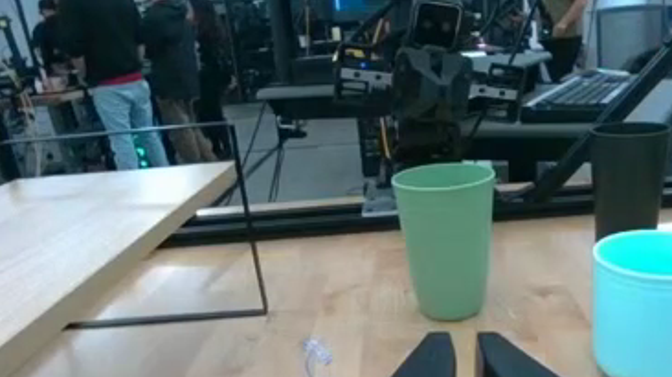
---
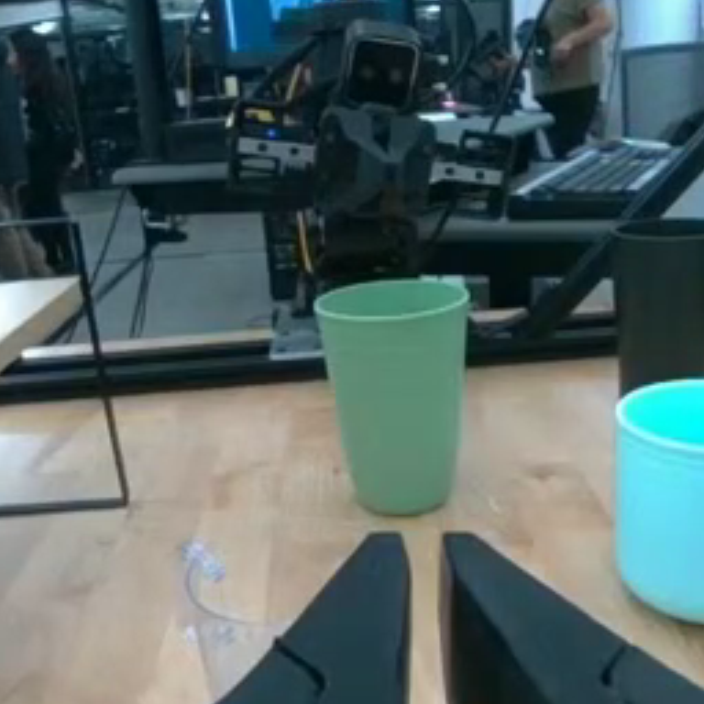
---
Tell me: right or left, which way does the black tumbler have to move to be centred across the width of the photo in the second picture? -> left
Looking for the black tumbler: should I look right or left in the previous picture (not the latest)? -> right
